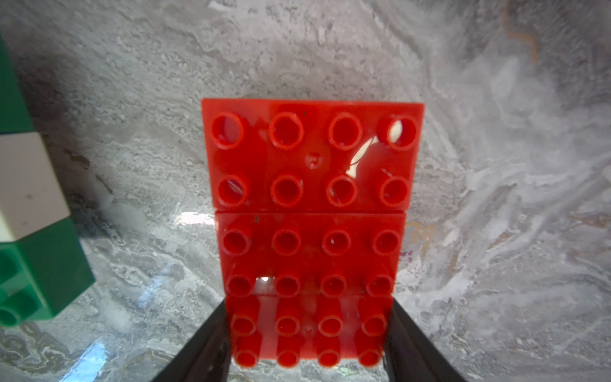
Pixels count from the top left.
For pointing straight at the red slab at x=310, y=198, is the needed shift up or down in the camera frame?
up
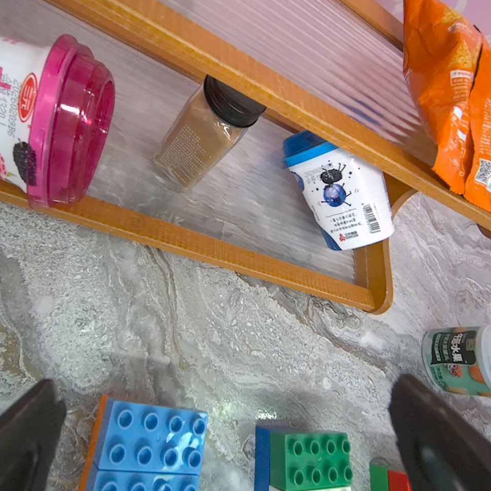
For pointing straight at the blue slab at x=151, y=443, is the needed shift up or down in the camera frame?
down
